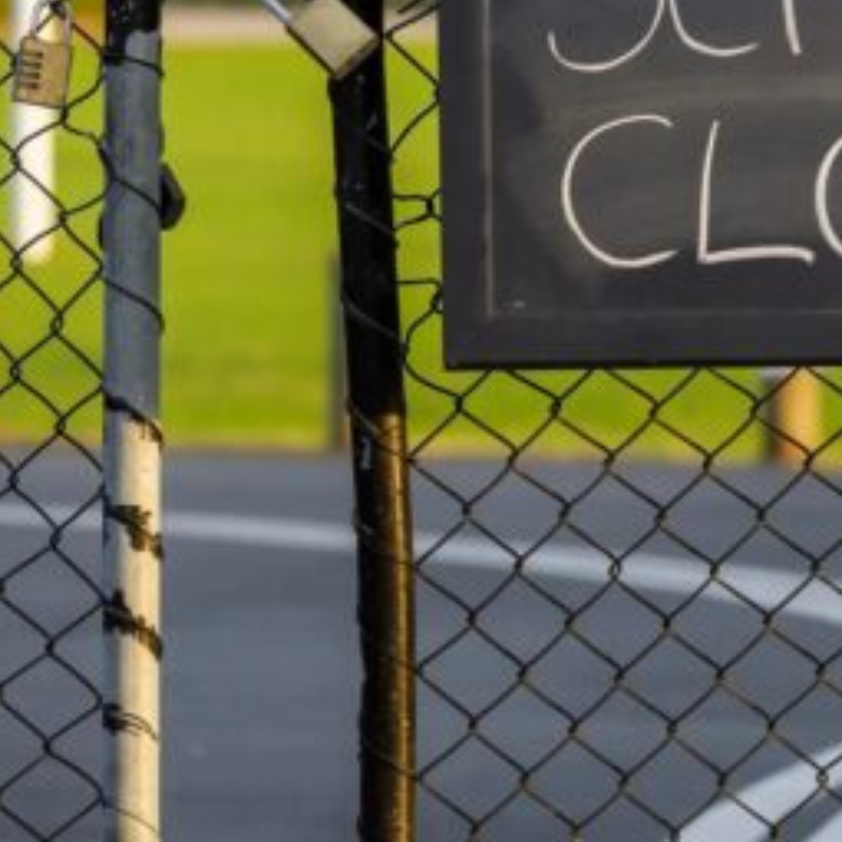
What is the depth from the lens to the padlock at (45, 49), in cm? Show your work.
Edges: (52, 1), (41, 108)
Real size across the view ~ 11.3 cm
Size in the image = sqrt((52 - 41)**2 + (108 - 1)**2) = 108 px
Focal length ~ 7190 px
Distance = focal length * real size / size in the image = 7190 * 11.3 / 108 = 752.3 cm
